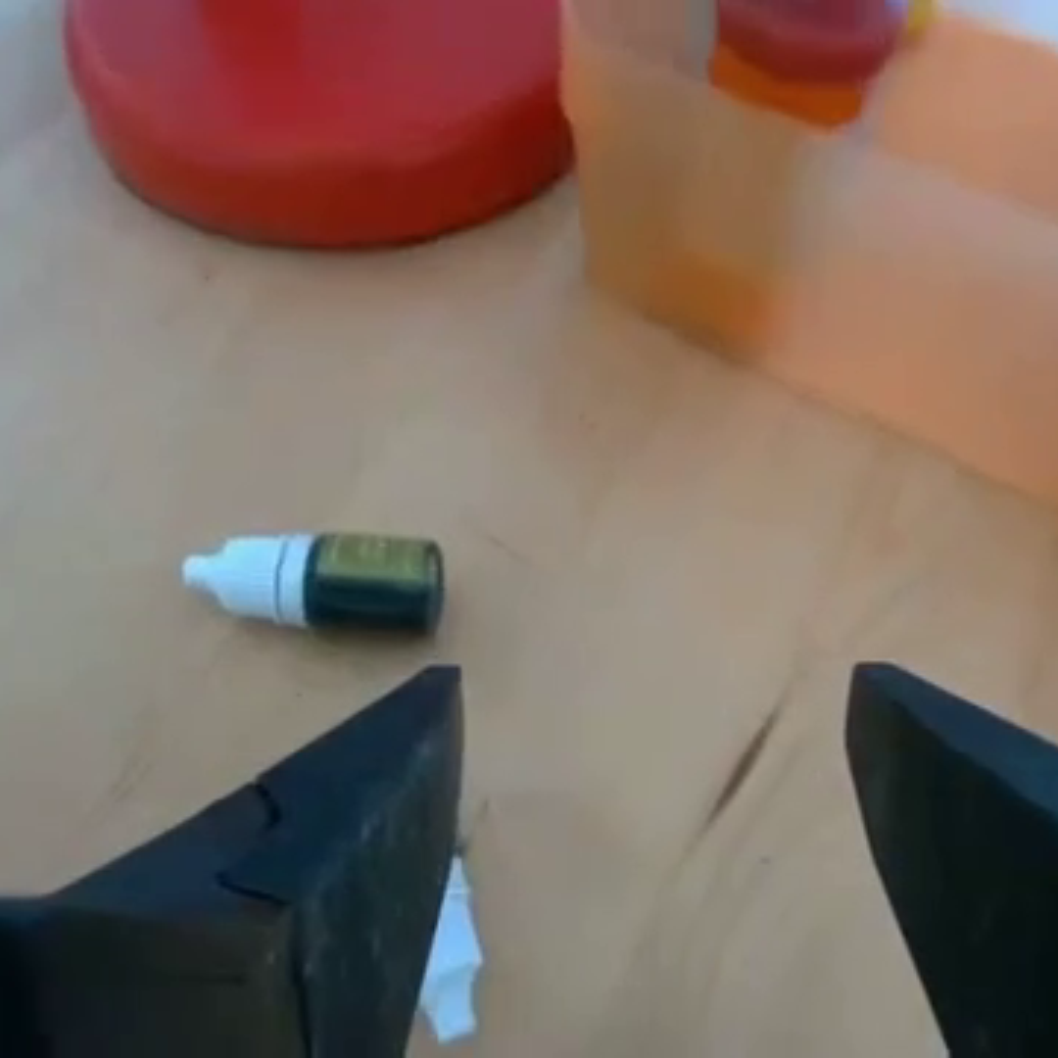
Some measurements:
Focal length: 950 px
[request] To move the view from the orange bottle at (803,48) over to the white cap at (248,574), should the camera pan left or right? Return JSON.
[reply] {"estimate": "left"}
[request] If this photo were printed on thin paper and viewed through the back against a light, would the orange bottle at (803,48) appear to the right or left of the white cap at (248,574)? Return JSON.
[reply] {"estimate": "left"}
